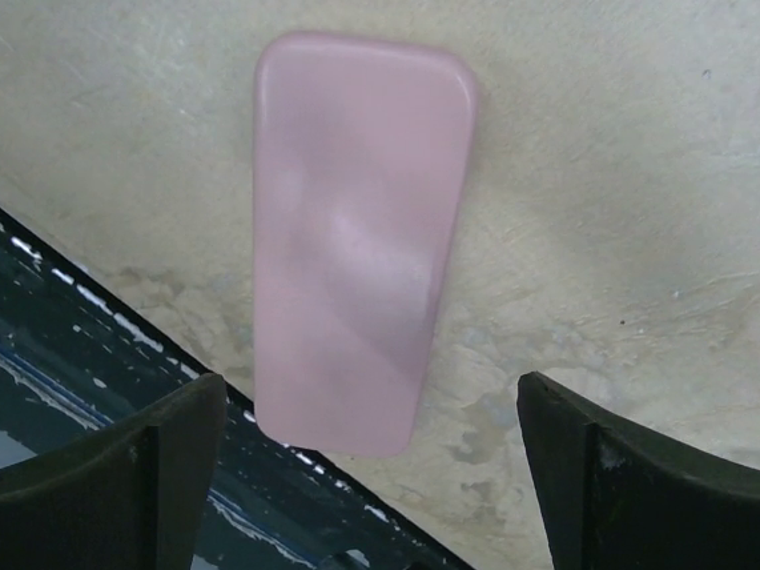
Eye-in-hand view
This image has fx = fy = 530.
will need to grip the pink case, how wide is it Roughly 7 cm
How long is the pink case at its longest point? Roughly 16 cm
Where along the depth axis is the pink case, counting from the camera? Roughly 16 cm
